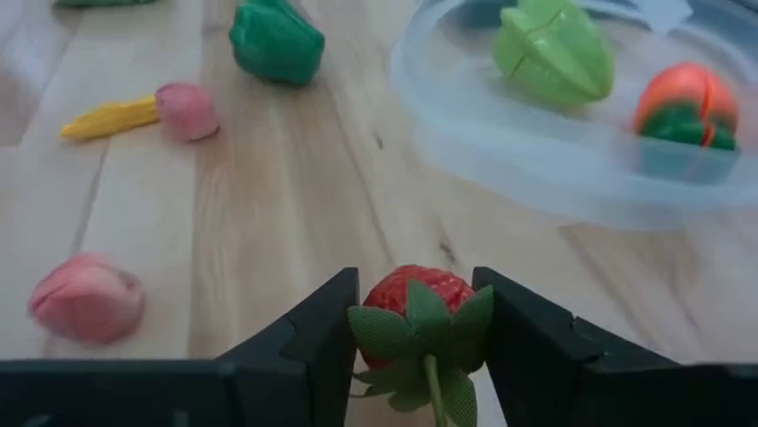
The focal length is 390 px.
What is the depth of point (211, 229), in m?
0.17
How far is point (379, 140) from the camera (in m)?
0.21
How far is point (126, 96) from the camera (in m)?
0.23
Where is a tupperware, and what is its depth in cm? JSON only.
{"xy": [564, 159], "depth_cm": 14.0}
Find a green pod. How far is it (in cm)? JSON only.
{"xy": [277, 43], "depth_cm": 21.5}
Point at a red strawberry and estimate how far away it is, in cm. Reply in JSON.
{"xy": [385, 297], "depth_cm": 9.3}
